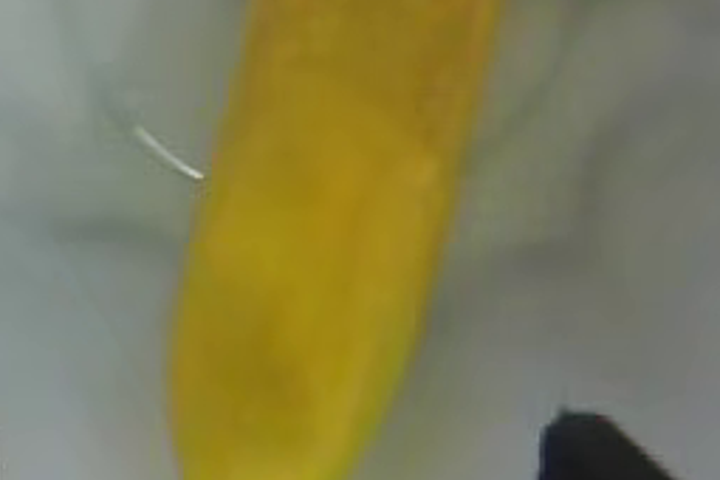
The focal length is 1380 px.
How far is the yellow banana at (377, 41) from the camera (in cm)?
19.2
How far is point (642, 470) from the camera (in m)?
0.106
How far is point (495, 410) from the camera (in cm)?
20.9
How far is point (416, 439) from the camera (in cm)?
20.1
